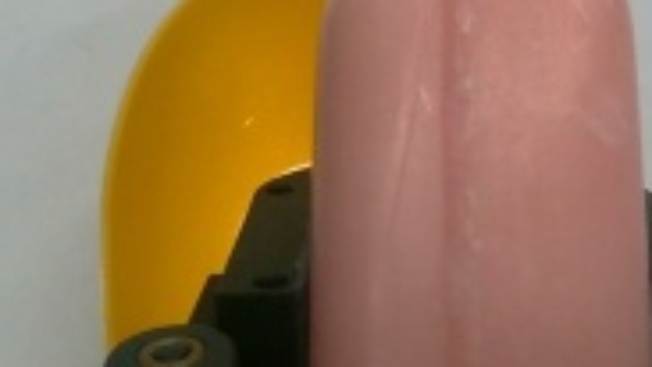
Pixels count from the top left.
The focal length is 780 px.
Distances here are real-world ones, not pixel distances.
Prompt: Checking: how far is the point at (176, 97) from the point at (261, 1)?
Response: 2.2 cm

Prompt: distance between the point at (233, 16) and the shallow yellow plastic dish seen at (197, 130)?
Response: 2.1 cm

